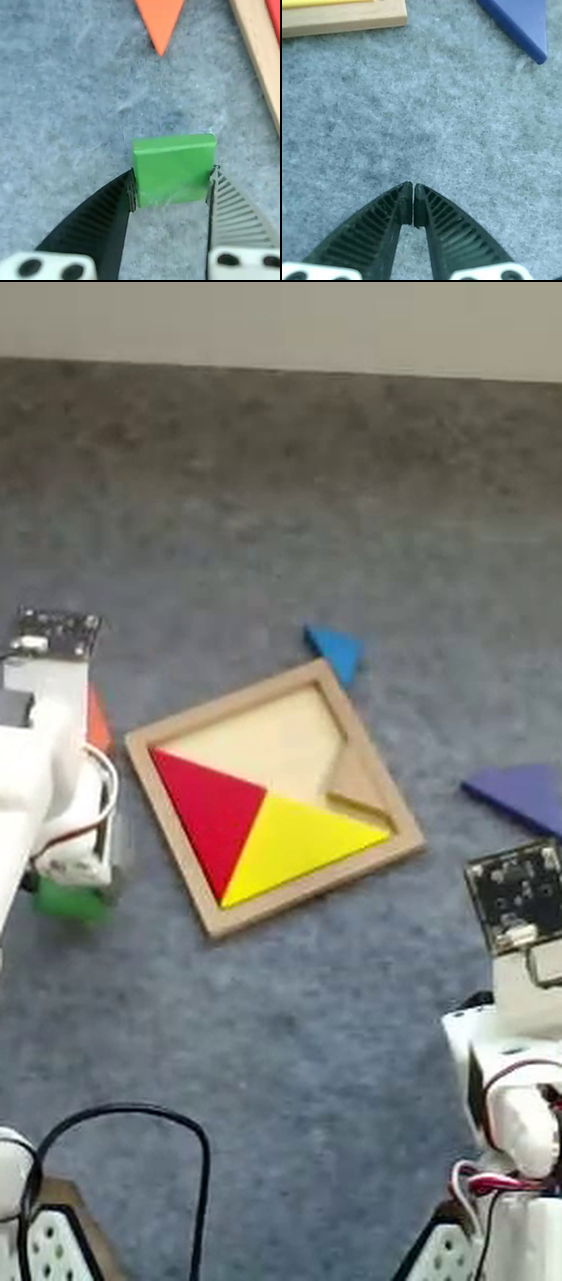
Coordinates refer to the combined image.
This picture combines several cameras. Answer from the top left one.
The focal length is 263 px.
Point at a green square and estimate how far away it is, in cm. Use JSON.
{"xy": [174, 166], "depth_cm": 11.9}
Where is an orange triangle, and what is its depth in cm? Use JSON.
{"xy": [159, 16], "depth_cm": 9.8}
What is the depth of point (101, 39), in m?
0.11
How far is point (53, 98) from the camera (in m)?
0.12
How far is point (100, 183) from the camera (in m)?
0.15
